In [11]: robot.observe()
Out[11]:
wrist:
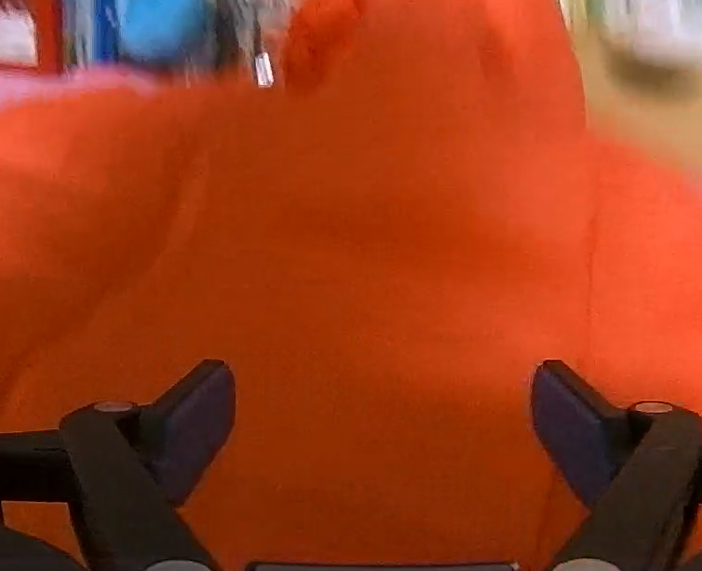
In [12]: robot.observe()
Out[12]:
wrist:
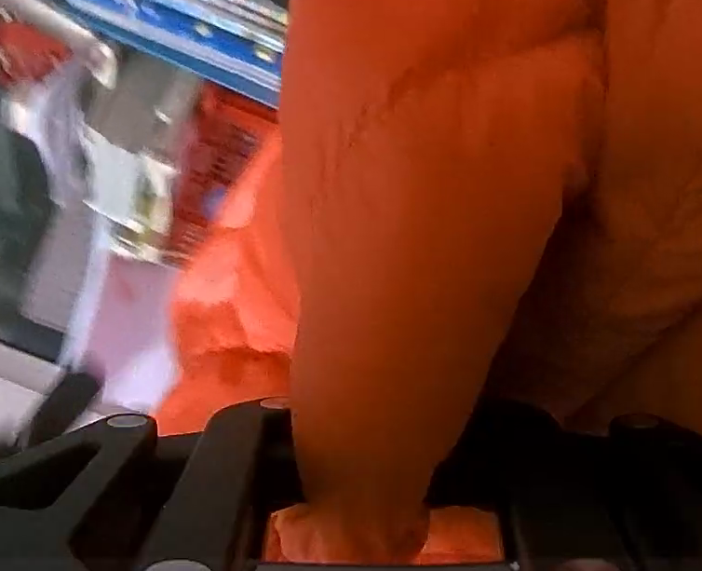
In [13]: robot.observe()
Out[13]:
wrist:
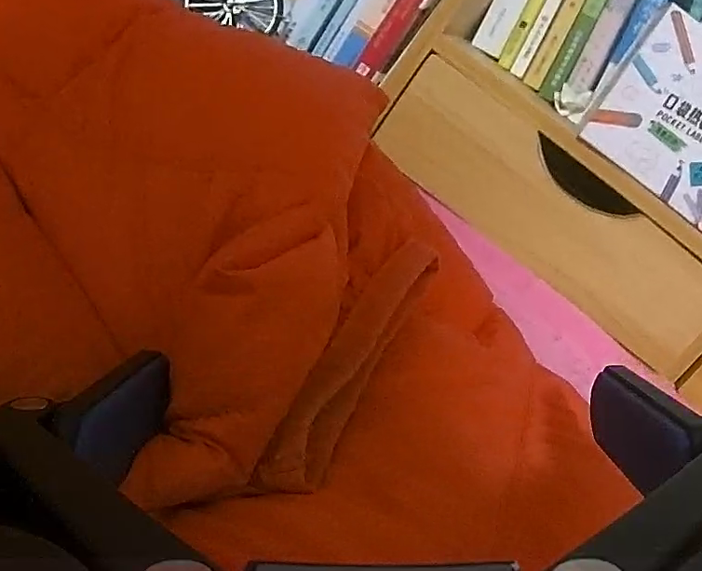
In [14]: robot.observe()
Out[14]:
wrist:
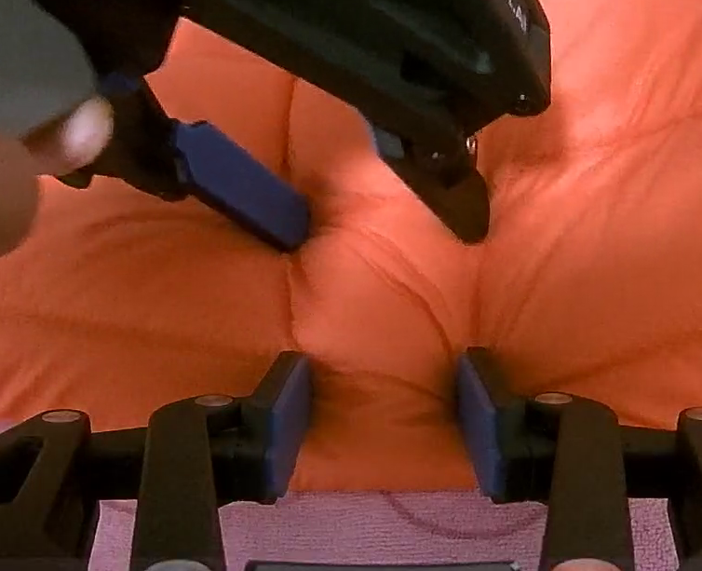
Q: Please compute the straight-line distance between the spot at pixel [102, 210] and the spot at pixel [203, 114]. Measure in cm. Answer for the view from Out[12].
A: 22.8
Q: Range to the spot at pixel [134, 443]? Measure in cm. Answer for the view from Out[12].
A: 8.4
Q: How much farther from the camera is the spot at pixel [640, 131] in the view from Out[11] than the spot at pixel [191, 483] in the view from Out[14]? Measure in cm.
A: 36.0
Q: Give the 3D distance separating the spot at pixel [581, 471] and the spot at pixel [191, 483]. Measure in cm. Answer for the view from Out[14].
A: 4.6
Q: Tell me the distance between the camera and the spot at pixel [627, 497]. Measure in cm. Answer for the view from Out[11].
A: 7.1
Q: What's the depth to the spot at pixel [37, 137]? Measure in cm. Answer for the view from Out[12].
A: 56.3
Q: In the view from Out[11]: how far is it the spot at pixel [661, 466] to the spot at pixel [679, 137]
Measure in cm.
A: 41.7
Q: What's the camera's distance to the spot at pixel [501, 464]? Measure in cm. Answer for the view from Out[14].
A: 9.7
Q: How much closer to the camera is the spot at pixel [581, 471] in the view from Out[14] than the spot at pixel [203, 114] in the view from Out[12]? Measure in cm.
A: 47.5
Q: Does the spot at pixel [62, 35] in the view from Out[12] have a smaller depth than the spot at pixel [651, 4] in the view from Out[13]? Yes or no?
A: No.
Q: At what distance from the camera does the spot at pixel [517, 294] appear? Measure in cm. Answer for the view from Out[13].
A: 36.5
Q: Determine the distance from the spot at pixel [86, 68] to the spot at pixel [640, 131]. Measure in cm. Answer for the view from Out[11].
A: 46.8
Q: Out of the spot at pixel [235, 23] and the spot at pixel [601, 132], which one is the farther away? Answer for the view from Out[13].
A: spot at pixel [235, 23]
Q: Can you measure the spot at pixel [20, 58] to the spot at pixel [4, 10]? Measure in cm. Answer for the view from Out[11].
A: 5.0
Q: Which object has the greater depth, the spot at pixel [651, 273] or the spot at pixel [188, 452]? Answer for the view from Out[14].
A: spot at pixel [651, 273]
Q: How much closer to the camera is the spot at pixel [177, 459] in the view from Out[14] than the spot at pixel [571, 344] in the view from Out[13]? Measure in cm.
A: 27.7
